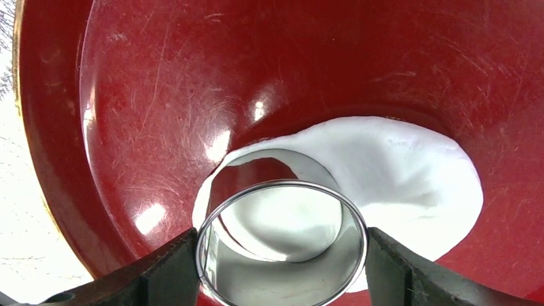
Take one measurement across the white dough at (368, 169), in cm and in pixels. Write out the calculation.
Actual span ≈ 9.0 cm
Endpoints: (285, 136), (478, 214)
Apparent span = √((478 − 285)² + (214 − 136)²) = 208 px
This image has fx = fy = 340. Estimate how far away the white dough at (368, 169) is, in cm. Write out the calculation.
Distance from the camera = focal length × actual span / apparent span = 340 × 9.0 / 208 = 14.7 cm
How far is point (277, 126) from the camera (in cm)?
15.4
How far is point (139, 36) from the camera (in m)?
0.138
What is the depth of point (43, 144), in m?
0.148
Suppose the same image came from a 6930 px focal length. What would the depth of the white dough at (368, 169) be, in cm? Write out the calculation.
Distance from the camera = focal length × actual span / apparent span = 6930 × 9.0 / 208 = 299.9 cm
